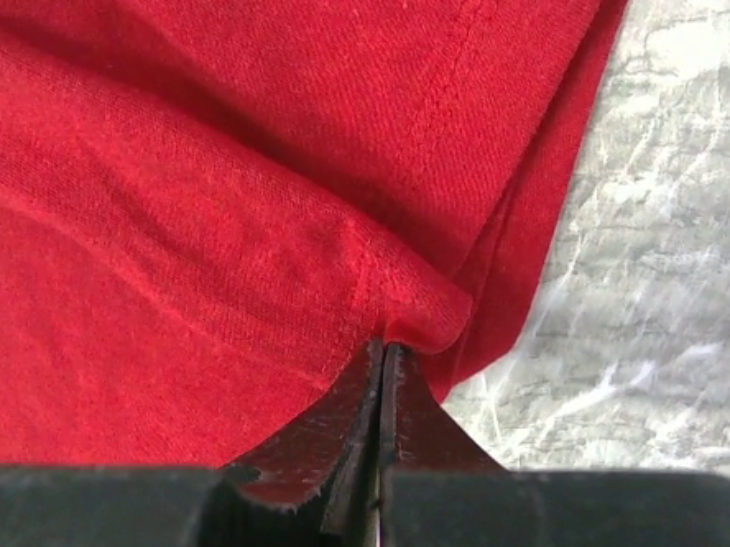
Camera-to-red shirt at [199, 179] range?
0.159 m.
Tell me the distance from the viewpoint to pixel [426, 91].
0.140 m.
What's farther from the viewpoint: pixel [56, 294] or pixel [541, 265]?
Pixel [56, 294].
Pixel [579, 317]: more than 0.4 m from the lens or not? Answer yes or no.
No.
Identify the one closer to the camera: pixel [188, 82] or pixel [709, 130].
Pixel [709, 130].
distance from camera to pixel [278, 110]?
0.152 m.
